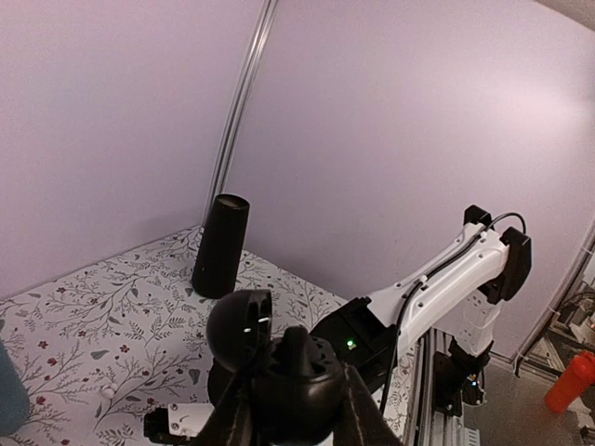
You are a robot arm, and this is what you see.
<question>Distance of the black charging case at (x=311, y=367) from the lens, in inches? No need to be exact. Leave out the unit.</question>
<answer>3</answer>
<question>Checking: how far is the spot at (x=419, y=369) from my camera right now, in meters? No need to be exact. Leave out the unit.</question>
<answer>0.61</answer>
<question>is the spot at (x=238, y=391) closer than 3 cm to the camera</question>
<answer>No</answer>
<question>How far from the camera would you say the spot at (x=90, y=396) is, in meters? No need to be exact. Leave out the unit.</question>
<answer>0.33</answer>
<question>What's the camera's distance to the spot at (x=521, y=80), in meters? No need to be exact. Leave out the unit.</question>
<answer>0.57</answer>
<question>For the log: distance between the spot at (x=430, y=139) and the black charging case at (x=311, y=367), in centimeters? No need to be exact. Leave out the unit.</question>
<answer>73</answer>
